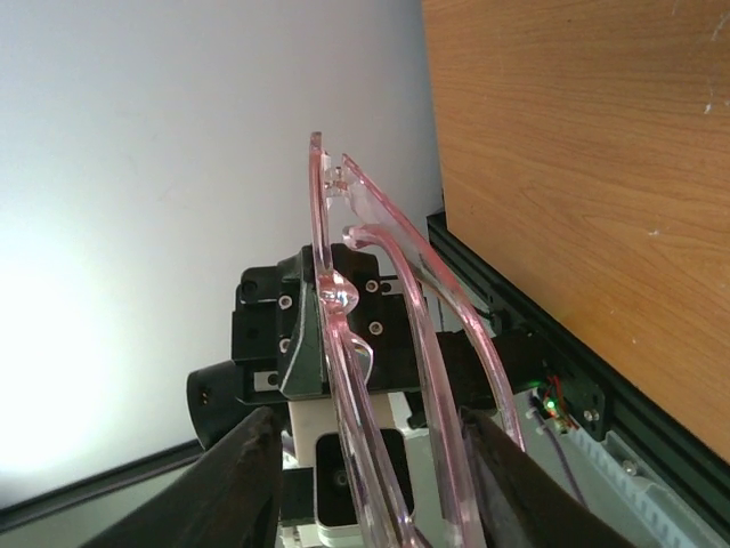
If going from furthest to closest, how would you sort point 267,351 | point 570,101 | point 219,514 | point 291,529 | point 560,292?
point 560,292
point 570,101
point 267,351
point 291,529
point 219,514

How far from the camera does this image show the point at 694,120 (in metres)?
0.236

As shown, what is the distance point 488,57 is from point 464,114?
0.277ft

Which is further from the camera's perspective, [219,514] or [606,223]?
[606,223]

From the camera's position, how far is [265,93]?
1.860 ft

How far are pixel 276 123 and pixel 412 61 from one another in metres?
0.199

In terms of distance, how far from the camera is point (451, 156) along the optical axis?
56.5 cm

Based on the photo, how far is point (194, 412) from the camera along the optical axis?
279 mm

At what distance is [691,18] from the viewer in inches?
8.71

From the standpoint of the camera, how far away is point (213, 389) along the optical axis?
0.282 meters

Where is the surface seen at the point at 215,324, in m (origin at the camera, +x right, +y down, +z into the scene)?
(-0.232, 0.082, 0.691)

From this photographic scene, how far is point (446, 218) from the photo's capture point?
64.4 centimetres

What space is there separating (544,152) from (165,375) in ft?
2.071

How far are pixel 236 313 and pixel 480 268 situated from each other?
1.309 ft

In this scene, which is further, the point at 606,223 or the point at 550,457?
the point at 550,457

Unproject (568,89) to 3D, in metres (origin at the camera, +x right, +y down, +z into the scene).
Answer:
(0.148, -0.132, 0.321)

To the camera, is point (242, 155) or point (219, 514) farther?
point (242, 155)

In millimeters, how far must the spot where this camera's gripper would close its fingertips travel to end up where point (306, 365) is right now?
99

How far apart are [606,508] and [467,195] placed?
36.9cm

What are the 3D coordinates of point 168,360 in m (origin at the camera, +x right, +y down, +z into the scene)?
(-0.307, 0.138, 0.696)

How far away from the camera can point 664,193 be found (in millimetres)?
268

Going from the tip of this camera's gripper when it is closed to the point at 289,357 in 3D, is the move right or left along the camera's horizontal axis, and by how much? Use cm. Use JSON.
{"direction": "left", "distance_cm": 3.4}

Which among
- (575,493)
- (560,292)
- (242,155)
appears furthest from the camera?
(242,155)

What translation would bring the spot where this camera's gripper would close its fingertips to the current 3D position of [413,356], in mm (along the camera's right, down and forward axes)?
(22, 7, 115)

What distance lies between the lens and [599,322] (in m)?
0.369

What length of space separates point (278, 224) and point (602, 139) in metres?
0.450

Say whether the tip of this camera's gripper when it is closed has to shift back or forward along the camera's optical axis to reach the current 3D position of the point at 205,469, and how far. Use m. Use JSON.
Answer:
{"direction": "back", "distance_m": 0.032}
